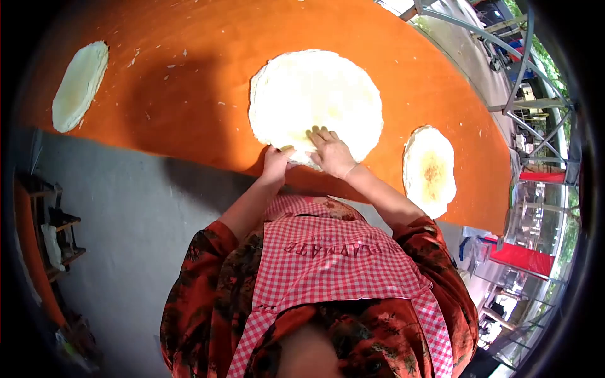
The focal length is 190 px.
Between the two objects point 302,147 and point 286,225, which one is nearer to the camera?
point 286,225

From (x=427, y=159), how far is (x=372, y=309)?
2.423 feet

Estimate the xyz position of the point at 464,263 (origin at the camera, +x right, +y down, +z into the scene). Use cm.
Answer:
(286.0, 126.8, 224.1)

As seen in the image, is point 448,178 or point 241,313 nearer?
point 241,313

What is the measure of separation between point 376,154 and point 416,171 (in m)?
0.199

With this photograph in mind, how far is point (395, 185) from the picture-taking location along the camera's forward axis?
25.74 inches

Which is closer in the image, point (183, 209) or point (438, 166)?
point (438, 166)

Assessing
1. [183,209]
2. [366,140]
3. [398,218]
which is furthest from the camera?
[183,209]

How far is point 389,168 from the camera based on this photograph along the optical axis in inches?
25.37

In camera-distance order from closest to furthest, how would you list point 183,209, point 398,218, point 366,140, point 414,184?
point 398,218, point 366,140, point 414,184, point 183,209

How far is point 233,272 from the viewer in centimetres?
23.4

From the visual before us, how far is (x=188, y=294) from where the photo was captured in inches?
8.63

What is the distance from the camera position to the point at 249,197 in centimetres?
41.4

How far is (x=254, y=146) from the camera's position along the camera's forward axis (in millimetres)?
498

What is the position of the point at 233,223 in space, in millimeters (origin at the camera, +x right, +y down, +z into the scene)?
(-140, 71, 391)

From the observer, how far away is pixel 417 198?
2.199 feet

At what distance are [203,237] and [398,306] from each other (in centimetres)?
33.7

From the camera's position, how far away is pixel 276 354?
0.428 ft

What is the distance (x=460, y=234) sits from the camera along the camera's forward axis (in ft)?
7.066

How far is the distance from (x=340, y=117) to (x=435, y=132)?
494mm

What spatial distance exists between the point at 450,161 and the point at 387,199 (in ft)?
2.174

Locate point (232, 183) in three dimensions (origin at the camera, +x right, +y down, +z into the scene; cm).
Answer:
(-41.2, -4.5, 114.2)

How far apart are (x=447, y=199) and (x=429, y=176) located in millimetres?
206
